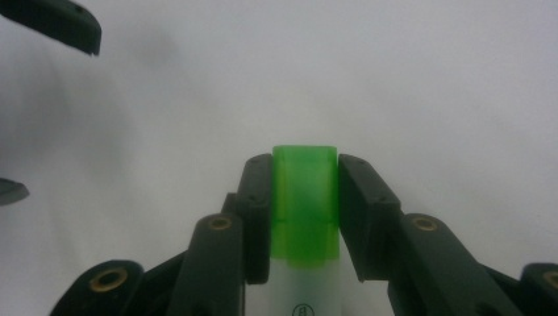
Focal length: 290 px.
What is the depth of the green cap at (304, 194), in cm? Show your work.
True size ≈ 3.8 cm
Endpoints: (304, 146), (304, 266)
Size in the image = 266 - 146 = 120 px
Distance = focal length · true size / size in the image = 290 · 3.8 / 120 = 9.2 cm
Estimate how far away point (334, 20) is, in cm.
20.5
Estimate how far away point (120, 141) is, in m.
0.175
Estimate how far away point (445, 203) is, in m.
0.141
